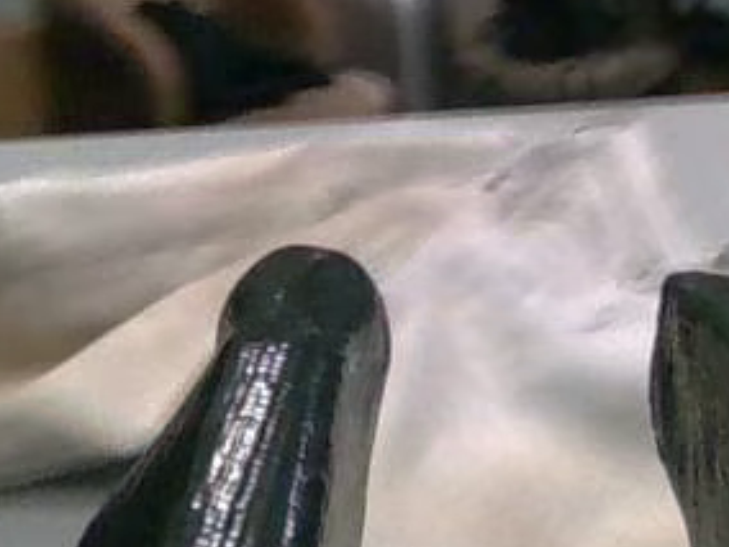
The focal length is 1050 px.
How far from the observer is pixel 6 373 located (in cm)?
42.1

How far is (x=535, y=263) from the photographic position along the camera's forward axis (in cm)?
44.0

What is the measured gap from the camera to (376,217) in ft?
1.625

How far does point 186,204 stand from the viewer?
44.6 cm

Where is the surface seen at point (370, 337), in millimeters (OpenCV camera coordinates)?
(1, 5, 90)

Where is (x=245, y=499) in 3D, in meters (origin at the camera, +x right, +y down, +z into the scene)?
(-0.007, 0.014, 0.065)

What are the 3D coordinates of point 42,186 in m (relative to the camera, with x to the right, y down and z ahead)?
(-0.124, -0.034, 0.410)

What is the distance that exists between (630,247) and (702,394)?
40.8 cm

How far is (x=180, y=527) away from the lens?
0.064m

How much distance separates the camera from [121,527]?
6.7 cm

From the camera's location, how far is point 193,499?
6.6 centimetres

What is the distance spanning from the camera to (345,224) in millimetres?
486

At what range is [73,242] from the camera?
16.30 inches
